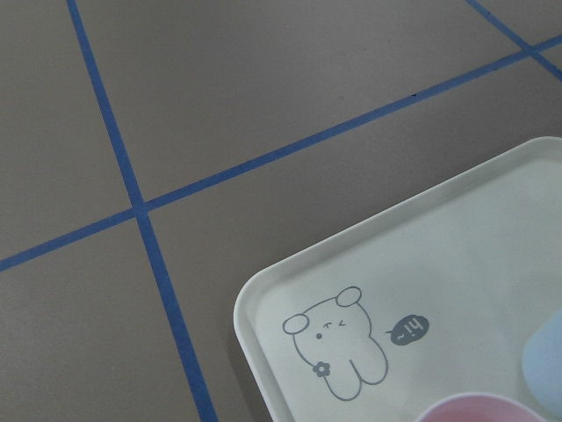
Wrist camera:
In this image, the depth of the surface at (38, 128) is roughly 38.2 cm.
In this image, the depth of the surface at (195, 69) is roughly 41.1 cm.
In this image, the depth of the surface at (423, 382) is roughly 25.3 cm.
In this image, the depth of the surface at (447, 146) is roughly 34.7 cm.
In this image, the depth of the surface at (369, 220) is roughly 30.3 cm.
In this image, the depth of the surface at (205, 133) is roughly 36.8 cm.
